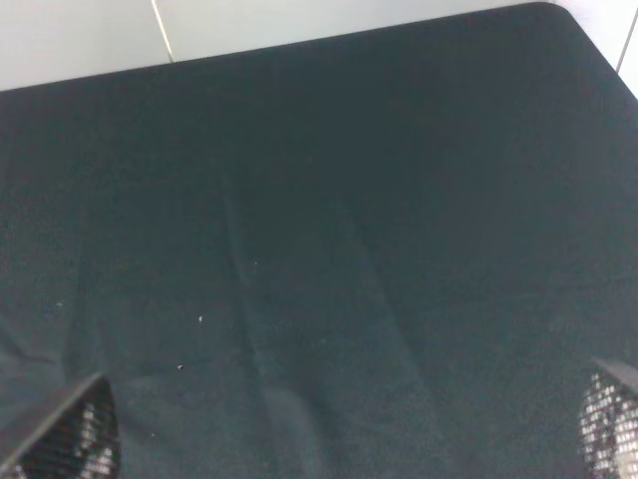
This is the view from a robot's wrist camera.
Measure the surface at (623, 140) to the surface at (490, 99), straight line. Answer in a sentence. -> The surface at (623, 140) and the surface at (490, 99) are 0.115 meters apart.
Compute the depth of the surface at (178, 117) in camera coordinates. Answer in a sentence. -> The distance from the camera to the surface at (178, 117) comes out to 0.576 meters.
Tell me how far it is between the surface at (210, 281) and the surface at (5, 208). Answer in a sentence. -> The straight-line distance between the surface at (210, 281) and the surface at (5, 208) is 0.204 meters.
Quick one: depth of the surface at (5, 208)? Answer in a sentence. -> The distance from the camera to the surface at (5, 208) is 0.516 meters.
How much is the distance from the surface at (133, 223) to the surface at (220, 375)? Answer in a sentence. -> Going straight from the surface at (133, 223) to the surface at (220, 375) covers 0.164 meters.
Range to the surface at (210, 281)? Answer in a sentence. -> The surface at (210, 281) is at a depth of 0.448 meters.
